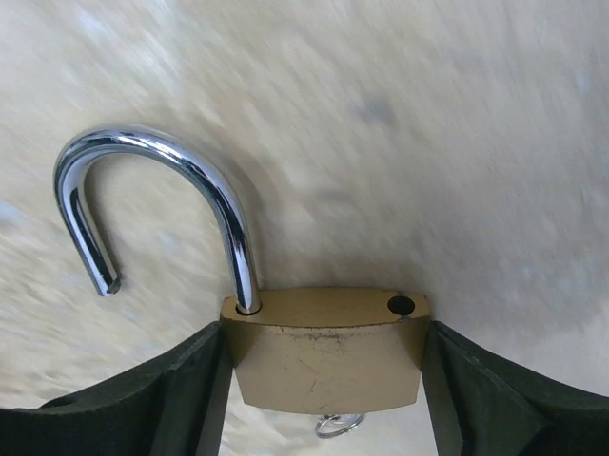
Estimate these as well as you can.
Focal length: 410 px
Q1. hey which is further back, pixel (12, 43) or pixel (329, 361)
Options: pixel (12, 43) | pixel (329, 361)
A1. pixel (329, 361)

Q2. Tell me the distance from the camera to pixel (250, 123).
Options: 4.4 inches | 2.7 inches
A2. 4.4 inches

Q3. Of pixel (255, 126) and pixel (517, 278), which one is farther from the camera?
Options: pixel (517, 278) | pixel (255, 126)
A3. pixel (517, 278)

Q4. Work out how far pixel (87, 170) is from pixel (250, 123).
Options: 2.9 inches | 4.4 inches | 1.9 inches | 6.7 inches
A4. 1.9 inches

Q5. What's the distance between pixel (419, 187) and pixel (329, 361)?
Options: 2.4 inches | 1.1 inches
A5. 2.4 inches

Q6. what is distance of pixel (419, 187) to the camera
Options: 2.6 inches | 1.5 inches | 4.7 inches
A6. 4.7 inches

Q7. Is distance camera to pixel (87, 170) smaller than 9 inches?
Options: Yes | No
A7. Yes

Q8. Based on this photo, what's the distance between pixel (12, 43) and pixel (517, 278)?
Options: 2.1 inches | 6.2 inches | 10.7 inches | 3.6 inches
A8. 6.2 inches

